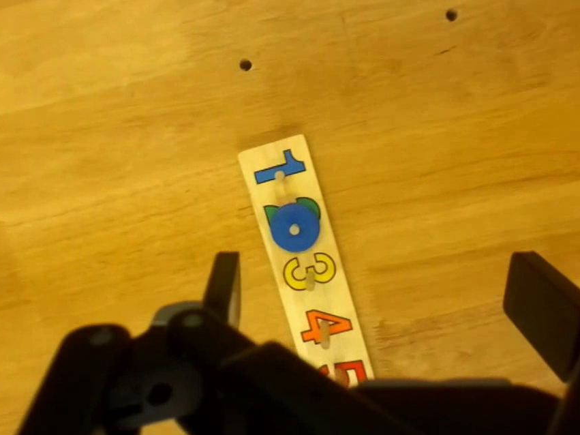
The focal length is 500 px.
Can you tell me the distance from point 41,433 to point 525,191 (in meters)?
0.376

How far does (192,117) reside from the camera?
38.7 centimetres

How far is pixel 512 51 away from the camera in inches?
14.50

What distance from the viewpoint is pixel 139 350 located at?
109 millimetres

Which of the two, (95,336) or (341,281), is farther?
(341,281)

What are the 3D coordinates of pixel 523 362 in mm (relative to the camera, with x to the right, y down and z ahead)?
(185, 115, 398)

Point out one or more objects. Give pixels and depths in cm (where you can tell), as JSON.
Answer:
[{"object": "stand", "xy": [315, 300], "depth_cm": 39.7}, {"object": "ring", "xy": [296, 243]}]

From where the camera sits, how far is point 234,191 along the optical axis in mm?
393

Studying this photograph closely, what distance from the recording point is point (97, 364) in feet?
0.316

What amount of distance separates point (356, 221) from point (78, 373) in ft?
1.025

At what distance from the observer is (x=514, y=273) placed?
15.8 cm

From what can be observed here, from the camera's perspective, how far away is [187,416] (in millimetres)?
114

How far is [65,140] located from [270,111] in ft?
0.539

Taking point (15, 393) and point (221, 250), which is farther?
point (15, 393)

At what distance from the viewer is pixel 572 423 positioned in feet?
0.248

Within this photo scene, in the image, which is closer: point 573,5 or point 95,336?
point 95,336

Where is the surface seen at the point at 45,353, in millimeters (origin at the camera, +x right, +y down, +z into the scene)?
(-206, 114, 420)

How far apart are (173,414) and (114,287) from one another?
31.7 cm
